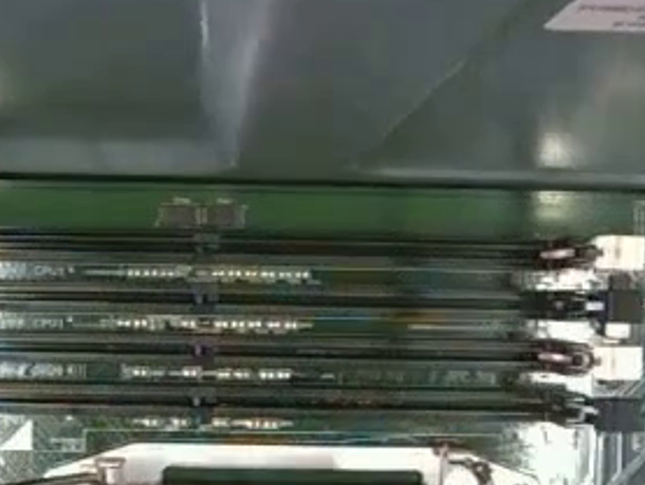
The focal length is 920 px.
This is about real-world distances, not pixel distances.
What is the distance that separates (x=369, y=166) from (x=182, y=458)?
0.070 meters

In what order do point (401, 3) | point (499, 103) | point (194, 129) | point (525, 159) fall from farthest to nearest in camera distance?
point (525, 159) > point (194, 129) > point (499, 103) > point (401, 3)

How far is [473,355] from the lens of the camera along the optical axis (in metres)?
0.193

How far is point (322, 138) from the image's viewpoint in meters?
0.152

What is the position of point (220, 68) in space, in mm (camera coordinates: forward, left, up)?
(109, 12, 20)

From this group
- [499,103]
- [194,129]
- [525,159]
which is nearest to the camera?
[499,103]

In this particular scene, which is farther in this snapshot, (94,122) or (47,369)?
(47,369)

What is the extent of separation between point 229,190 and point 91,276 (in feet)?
0.109

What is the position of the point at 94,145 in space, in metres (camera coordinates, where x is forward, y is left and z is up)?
(0.163, 0.041, 0.017)

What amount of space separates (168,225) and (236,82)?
7.7 cm

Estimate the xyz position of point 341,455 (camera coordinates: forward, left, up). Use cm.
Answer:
(18.9, -0.4, -4.4)

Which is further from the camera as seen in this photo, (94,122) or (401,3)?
(94,122)

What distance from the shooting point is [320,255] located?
0.191 m

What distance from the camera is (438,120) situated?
137mm

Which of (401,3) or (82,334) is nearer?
(401,3)

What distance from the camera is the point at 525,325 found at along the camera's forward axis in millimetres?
193

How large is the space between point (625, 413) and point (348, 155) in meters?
0.073

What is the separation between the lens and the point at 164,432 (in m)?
0.185

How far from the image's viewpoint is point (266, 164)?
178mm

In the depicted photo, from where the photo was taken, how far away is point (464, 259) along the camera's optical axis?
19.4 centimetres

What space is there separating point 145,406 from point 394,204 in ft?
0.217

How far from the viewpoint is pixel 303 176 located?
0.186 m
